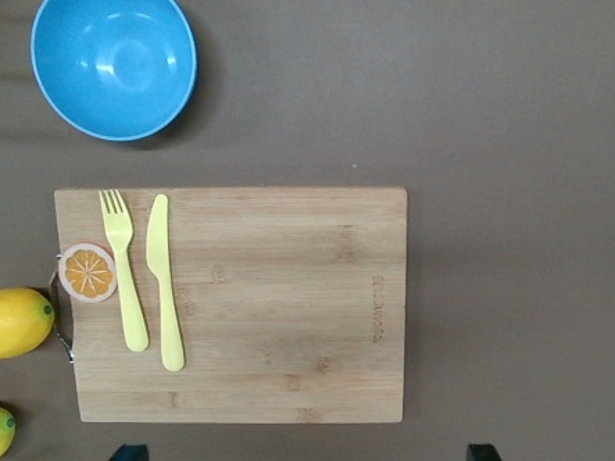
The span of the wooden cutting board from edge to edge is 32.2 centimeters.
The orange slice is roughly 5.4 centimeters across.
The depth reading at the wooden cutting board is 51.3 centimeters.
